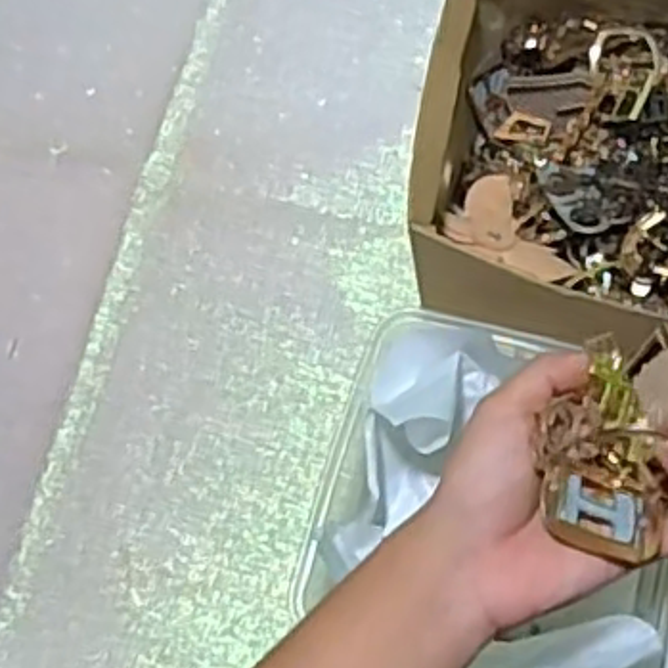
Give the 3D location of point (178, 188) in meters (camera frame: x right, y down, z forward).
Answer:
(-0.089, -0.086, 0.656)

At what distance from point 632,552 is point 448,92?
0.254 m

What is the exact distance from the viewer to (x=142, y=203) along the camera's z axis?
653mm

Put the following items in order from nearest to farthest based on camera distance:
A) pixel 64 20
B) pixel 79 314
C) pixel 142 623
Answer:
pixel 142 623 < pixel 79 314 < pixel 64 20

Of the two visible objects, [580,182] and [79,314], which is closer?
[580,182]

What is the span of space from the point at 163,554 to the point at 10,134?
274 millimetres

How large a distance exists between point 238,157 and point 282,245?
0.220ft

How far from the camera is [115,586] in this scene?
57.6 cm

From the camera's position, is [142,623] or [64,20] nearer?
[142,623]

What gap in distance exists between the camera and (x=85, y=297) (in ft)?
2.091

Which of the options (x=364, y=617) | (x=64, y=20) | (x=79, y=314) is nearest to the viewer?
(x=364, y=617)

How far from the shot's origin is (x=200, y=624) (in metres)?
0.565

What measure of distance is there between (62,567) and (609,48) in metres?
0.402

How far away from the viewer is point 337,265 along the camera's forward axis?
2.043ft

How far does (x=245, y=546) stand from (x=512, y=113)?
0.917 feet

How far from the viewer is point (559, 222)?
56.9 centimetres

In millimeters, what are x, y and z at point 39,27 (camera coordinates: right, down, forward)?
(-182, -193, 711)

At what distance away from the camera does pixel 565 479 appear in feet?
1.319

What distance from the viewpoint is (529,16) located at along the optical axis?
639mm

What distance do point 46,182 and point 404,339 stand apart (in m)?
0.253

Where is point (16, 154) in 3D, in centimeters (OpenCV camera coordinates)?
(-18.4, -10.8, 67.7)

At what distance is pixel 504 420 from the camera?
0.390 metres
